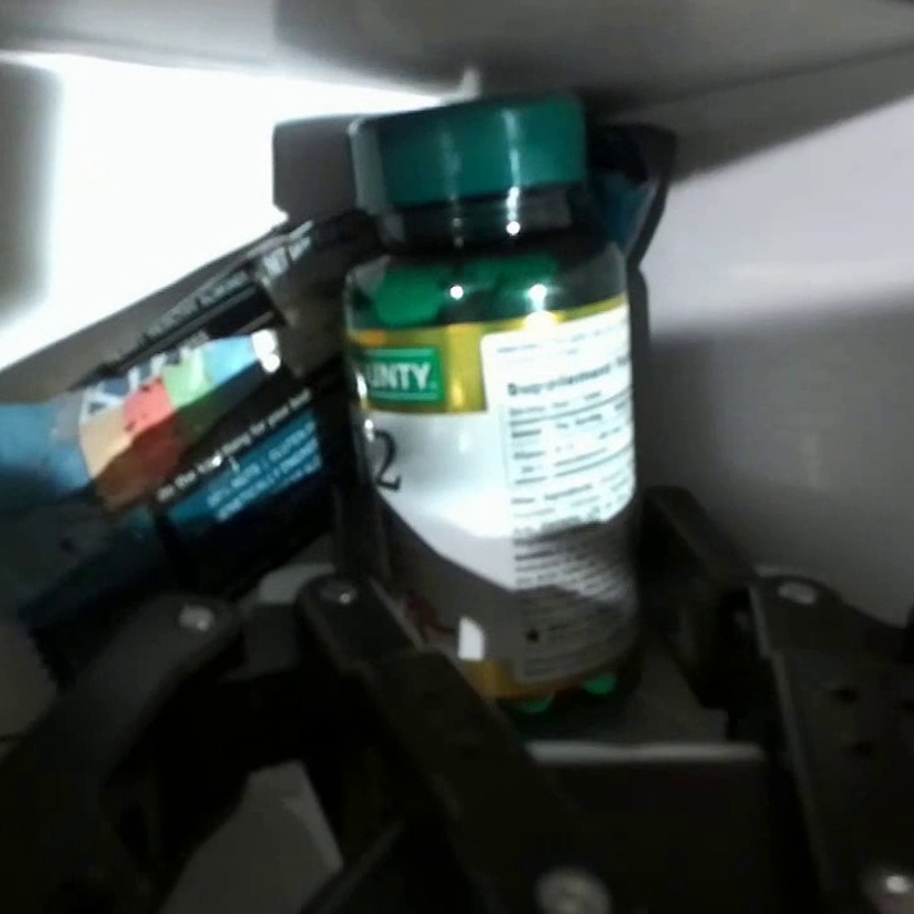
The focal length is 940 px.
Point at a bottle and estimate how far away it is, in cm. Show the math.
Location: (486, 300)
Edge pixels: (478, 102), (504, 701)
Size in the image = √((504 − 478)² + (701 − 102)²) = 600 px
Real size ≈ 9.5 cm
Depth = focal length × real size / size in the image = 940 × 9.5 / 600 = 14.9 cm
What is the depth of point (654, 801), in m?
0.091
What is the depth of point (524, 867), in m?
0.072
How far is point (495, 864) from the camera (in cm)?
7.2
